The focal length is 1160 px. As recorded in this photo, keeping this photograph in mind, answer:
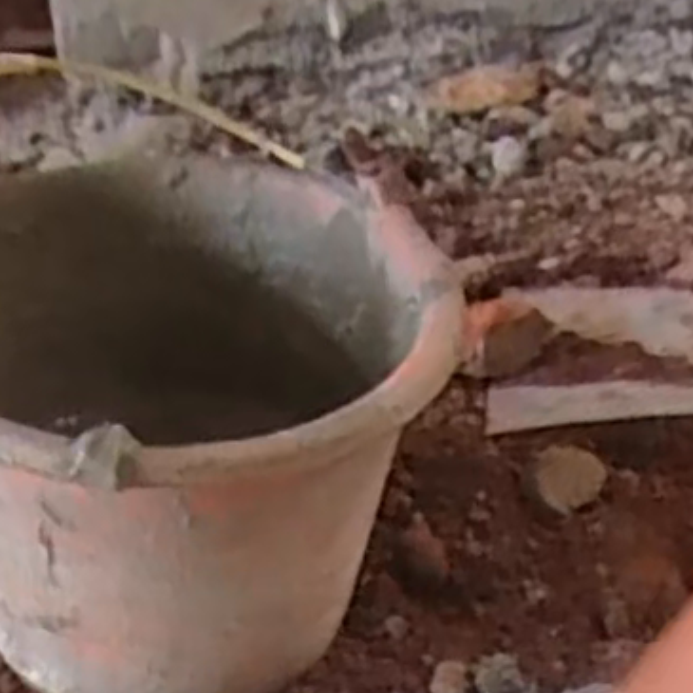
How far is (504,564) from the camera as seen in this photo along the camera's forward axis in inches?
24.34

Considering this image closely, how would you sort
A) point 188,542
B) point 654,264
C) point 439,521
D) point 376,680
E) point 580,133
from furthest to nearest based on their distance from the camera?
point 580,133 → point 654,264 → point 439,521 → point 376,680 → point 188,542

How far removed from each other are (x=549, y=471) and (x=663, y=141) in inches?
23.23

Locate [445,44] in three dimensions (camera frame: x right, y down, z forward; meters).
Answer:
(0.100, -0.313, 1.278)

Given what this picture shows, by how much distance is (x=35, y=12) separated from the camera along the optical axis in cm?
221.0

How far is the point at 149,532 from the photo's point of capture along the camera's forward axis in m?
0.427

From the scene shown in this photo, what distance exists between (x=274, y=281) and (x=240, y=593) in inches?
8.33

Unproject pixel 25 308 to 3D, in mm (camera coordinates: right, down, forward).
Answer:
(-175, -21, 625)

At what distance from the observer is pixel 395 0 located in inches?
50.72

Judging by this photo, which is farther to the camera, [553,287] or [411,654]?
[553,287]

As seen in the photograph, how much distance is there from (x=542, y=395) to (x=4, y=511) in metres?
0.402

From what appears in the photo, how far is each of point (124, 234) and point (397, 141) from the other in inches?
22.37

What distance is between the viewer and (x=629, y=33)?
51.50 inches

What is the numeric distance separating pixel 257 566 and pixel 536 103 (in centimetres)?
83.9

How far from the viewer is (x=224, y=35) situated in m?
1.313

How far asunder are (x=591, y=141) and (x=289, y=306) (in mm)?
576

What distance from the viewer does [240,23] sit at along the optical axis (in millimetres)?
1302

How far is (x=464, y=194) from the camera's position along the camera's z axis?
1063 mm

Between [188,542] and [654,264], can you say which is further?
[654,264]

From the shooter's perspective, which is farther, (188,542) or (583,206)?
(583,206)

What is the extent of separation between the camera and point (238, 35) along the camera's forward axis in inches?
51.39

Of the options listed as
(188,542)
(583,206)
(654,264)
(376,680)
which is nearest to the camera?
(188,542)

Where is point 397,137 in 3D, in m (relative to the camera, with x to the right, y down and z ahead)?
(0.047, -0.200, 1.166)
